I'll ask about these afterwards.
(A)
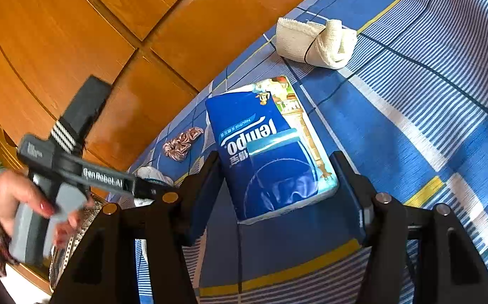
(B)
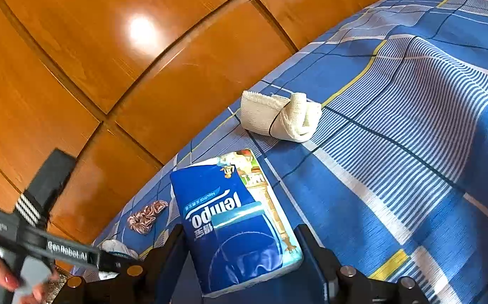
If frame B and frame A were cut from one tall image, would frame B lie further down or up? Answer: up
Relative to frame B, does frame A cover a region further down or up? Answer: down
